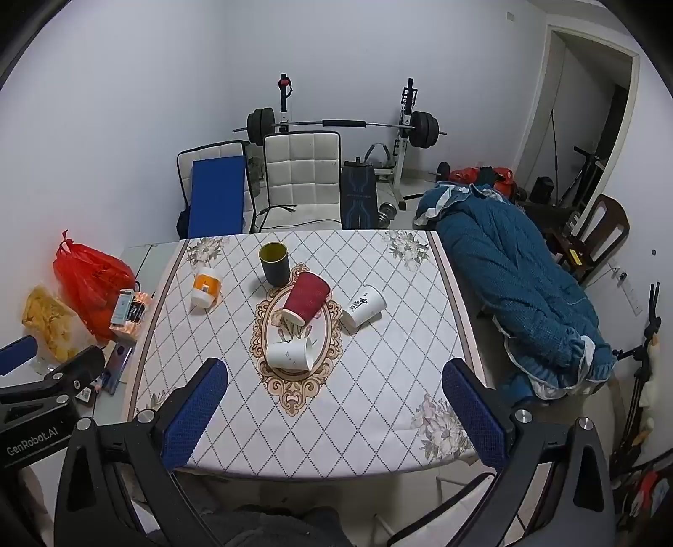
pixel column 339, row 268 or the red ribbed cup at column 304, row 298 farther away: Pixel column 339, row 268
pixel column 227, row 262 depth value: 74.3 cm
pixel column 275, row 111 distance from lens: 185.8 cm
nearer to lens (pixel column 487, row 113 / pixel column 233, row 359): Pixel column 233, row 359
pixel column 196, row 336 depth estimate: 58.9 cm
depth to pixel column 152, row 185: 94.8 cm
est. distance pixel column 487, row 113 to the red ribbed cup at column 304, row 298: 264.0 cm
